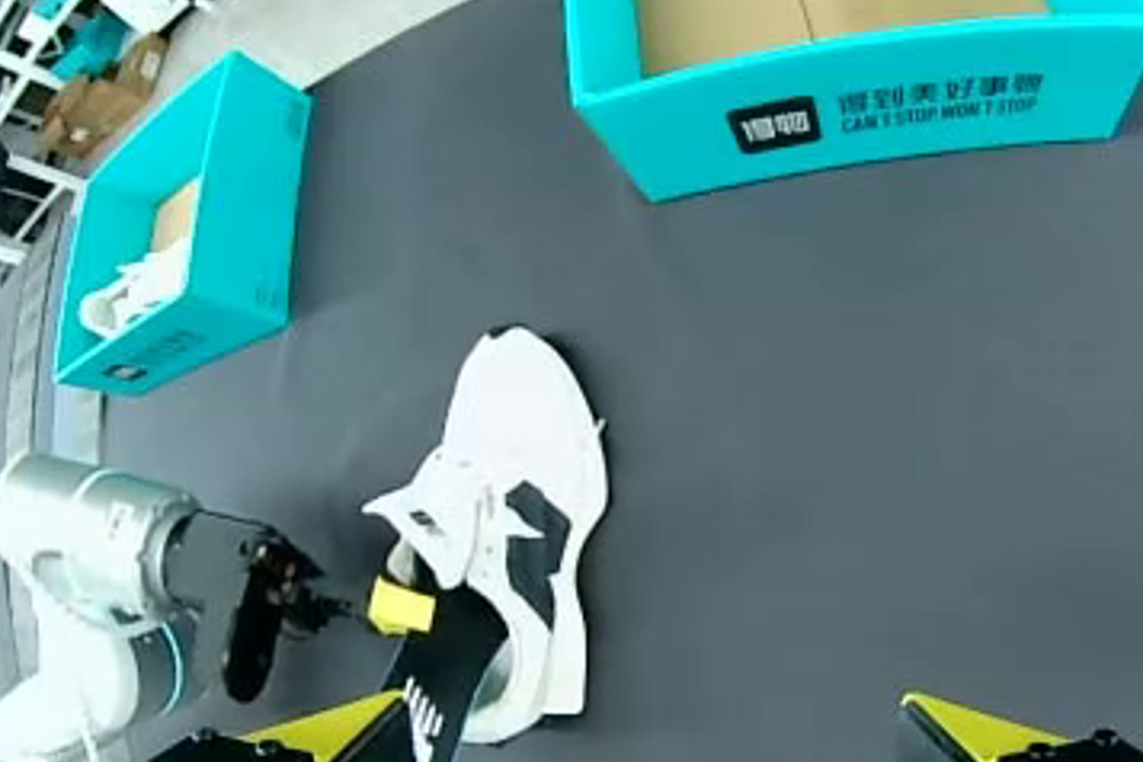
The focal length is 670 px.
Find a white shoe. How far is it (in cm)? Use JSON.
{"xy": [504, 504], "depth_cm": 41.8}
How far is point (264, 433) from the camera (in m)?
0.609
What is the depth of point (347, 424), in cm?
56.9
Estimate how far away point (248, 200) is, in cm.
55.5
